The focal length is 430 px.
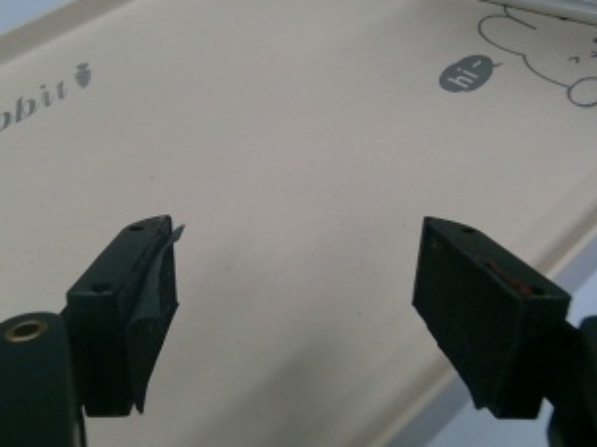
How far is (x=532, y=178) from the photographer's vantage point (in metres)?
0.18

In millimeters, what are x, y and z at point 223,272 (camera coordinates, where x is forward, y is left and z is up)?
(155, 28, -18)

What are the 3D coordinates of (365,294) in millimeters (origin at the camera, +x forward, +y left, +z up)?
(151, -23, -25)

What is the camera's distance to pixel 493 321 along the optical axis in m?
0.08

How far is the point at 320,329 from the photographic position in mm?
144

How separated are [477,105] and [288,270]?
11.8 centimetres

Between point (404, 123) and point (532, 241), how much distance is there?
0.07m

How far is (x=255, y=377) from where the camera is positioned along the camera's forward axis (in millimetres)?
135

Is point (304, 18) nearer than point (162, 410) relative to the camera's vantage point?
No

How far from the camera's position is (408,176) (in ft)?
0.59

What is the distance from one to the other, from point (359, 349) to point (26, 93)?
0.674ft

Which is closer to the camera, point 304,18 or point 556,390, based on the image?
point 556,390

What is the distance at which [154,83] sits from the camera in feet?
0.69

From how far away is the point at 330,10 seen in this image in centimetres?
24.0

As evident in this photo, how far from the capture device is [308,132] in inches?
7.55

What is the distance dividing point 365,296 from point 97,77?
17.5cm

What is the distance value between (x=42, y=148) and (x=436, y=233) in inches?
7.08

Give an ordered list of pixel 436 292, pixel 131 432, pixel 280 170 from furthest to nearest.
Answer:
1. pixel 280 170
2. pixel 131 432
3. pixel 436 292

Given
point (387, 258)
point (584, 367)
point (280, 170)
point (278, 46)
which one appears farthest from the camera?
point (278, 46)

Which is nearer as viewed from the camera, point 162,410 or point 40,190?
point 162,410

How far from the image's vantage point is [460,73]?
0.692ft

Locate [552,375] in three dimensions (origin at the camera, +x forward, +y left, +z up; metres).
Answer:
(0.073, -0.041, -0.025)
